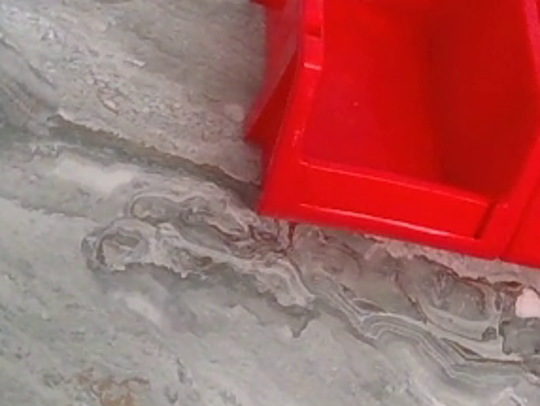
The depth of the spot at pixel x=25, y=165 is 316 mm.
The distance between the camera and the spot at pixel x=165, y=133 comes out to 351 mm.
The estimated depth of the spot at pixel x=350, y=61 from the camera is 414 mm.
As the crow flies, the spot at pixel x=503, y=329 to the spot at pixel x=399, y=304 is 58 mm.
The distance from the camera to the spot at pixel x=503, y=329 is 367 mm.
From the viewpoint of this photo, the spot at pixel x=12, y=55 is 341 mm away.
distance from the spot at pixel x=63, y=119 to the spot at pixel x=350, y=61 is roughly 163 mm
